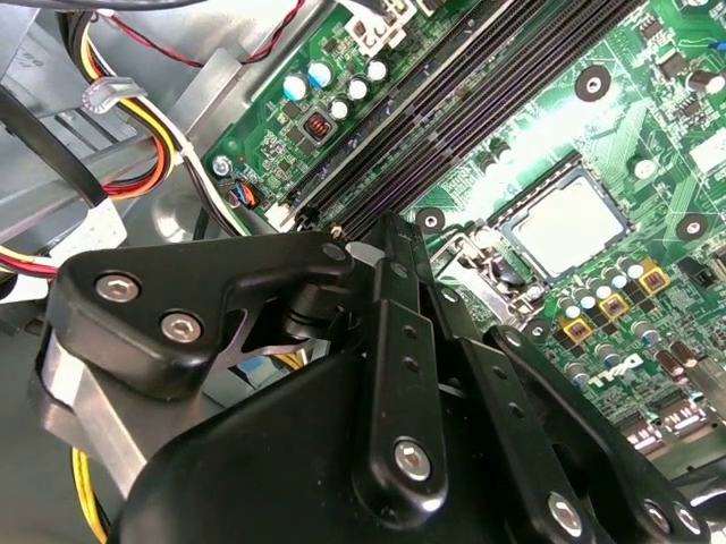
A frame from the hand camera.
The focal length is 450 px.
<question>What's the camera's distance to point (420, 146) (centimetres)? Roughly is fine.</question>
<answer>Looks like 17cm.</answer>
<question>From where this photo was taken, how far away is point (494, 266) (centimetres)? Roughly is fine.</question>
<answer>About 19cm.</answer>
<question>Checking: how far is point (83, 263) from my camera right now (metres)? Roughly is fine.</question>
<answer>Roughly 0.08m.</answer>
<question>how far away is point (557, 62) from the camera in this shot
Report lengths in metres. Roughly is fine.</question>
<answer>Point (557, 62) sits about 0.15m away.</answer>
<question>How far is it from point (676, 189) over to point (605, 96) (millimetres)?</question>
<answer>About 50mm apart.</answer>
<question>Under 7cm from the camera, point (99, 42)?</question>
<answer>No.</answer>
